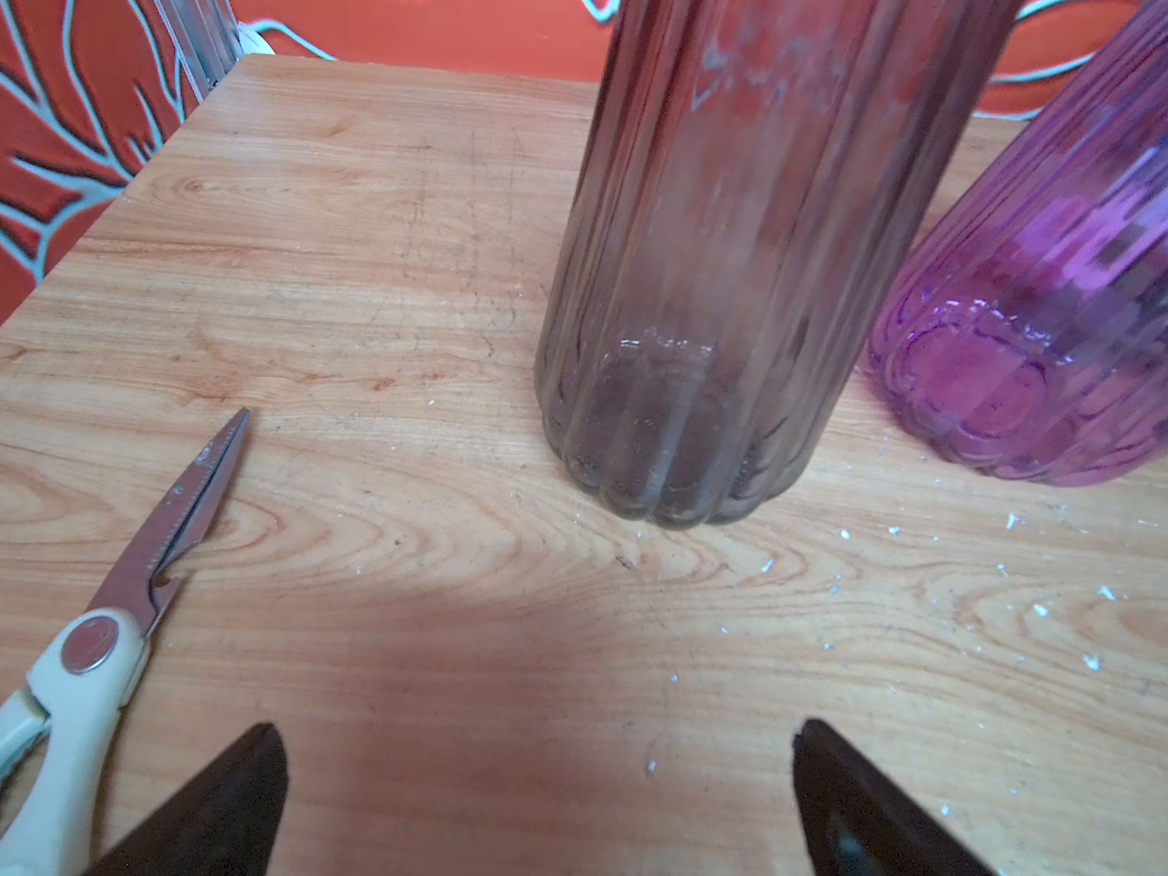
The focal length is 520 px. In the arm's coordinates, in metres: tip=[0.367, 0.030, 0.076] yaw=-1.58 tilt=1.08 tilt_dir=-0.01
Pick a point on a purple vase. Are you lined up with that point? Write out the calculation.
Purple vase: at (1070, 338)
Spot straight below the gripper: (528, 787)
Error right in the picture ≈ 0.161 m
Error up in the picture ≈ 0.101 m
Picture right, in the arm's axes = (cos(yaw), sin(yaw)) = (cos(-1.58), sin(-1.58)) = (-0.009, -1.000)
Picture up, in the arm's axes = (-sin(yaw), cos(yaw)) = (1.000, -0.009)
Move = error right · picture right + error up · picture up = 0.161 · (-0.009, -1.000) + 0.101 · (1.000, -0.009) = (0.100, -0.162) m
New position = tip + move = (0.367, 0.030) + (0.100, -0.162) = (0.467, -0.132) m
Length of the move = √(0.100² + (-0.162)²) = 0.190 m
Lined up (within 0.02 m)? 0.190 ≥ 0.02, so no
